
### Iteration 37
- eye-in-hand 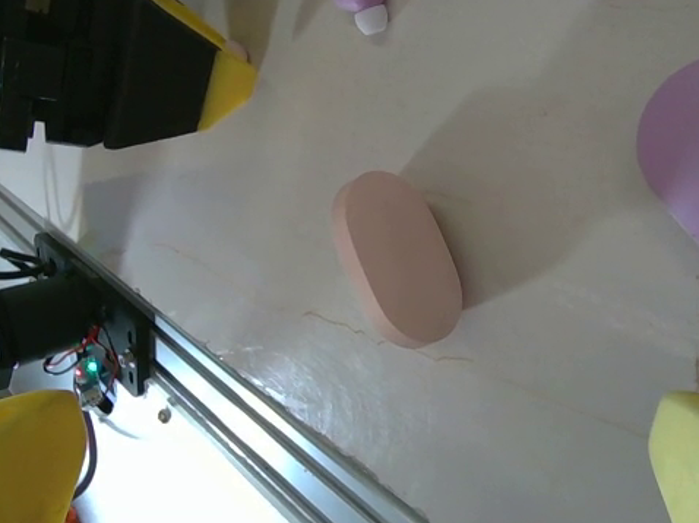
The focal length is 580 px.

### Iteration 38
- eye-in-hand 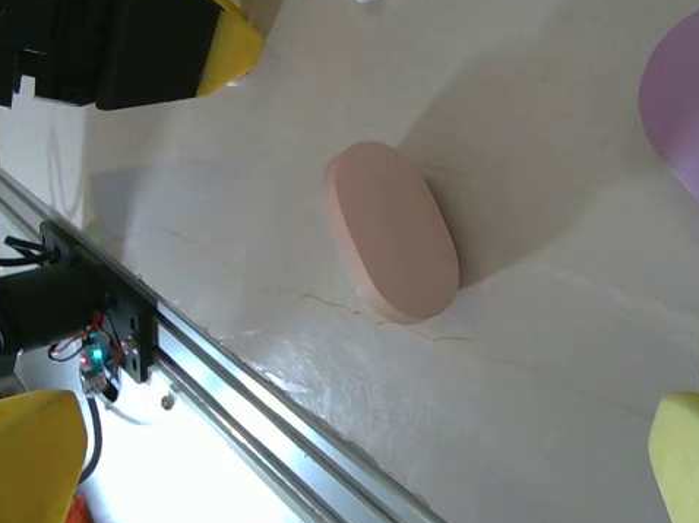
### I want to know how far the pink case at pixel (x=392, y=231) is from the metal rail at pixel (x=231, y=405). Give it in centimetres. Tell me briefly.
That's roughly 22.7 cm.

